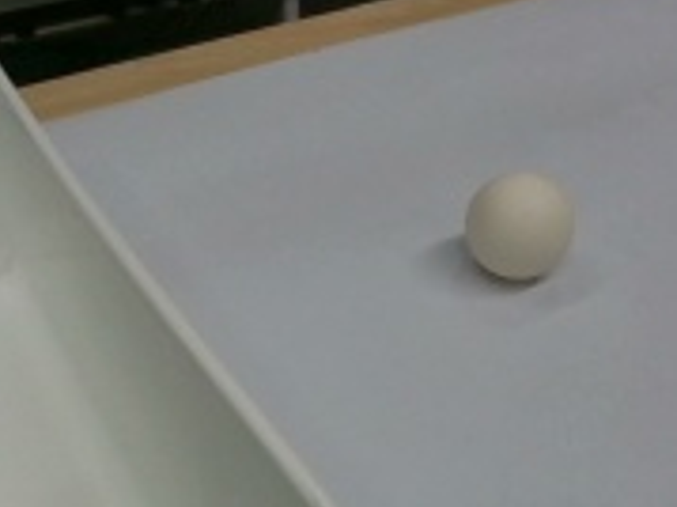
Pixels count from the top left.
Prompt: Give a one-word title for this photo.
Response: Ball

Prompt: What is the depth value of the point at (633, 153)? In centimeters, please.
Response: 40.1 centimeters

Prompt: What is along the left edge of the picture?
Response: Part of a white tray or box

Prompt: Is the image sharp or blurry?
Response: Somewhat blurry

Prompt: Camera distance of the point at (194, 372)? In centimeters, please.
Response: 14.7 centimeters

